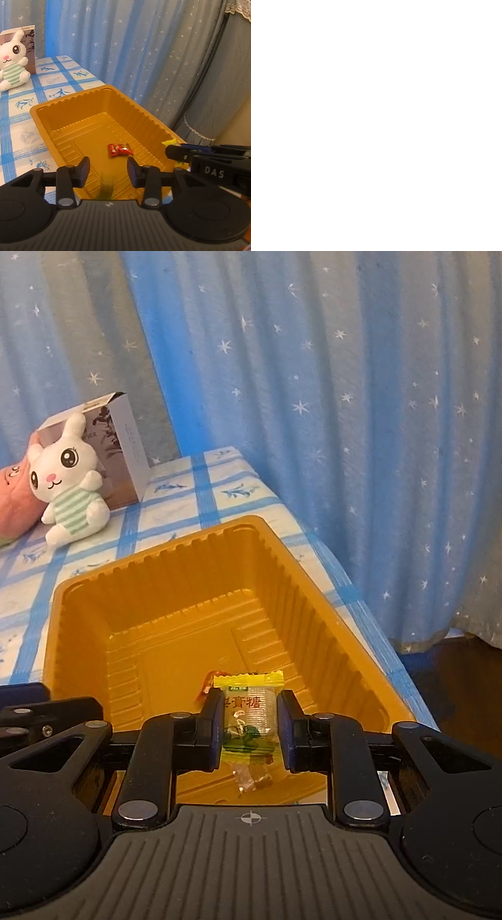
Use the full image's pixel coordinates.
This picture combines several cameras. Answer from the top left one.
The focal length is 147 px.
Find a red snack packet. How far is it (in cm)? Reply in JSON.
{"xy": [119, 149], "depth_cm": 28.3}
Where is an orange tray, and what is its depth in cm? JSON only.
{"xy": [66, 110], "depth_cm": 31.0}
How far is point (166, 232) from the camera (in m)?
0.041
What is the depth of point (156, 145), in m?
0.297
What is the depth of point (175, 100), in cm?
112.3
